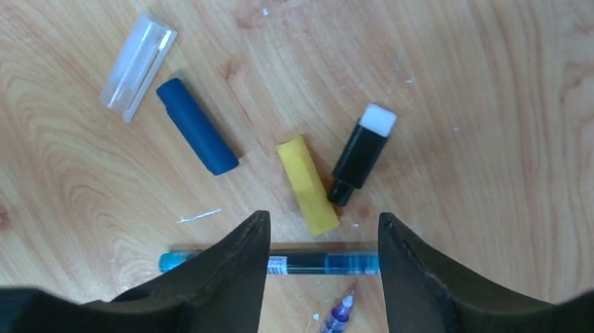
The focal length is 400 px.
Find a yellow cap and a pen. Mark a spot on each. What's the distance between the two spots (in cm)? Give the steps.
Yellow cap: at (319, 213), depth ≈ 15.9 cm
Pen: at (337, 319), depth ≈ 17.6 cm
Gap in the image plane ≈ 4.9 cm
Depth gap = 17.6 − 15.9 = 1.7 cm
Distance = √(gap in the image plane² + depth gap²) = √(4.9² + 1.7²) = 5.2 cm
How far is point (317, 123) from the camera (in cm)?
15.9
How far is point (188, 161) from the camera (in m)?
0.172
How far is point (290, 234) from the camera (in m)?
0.175
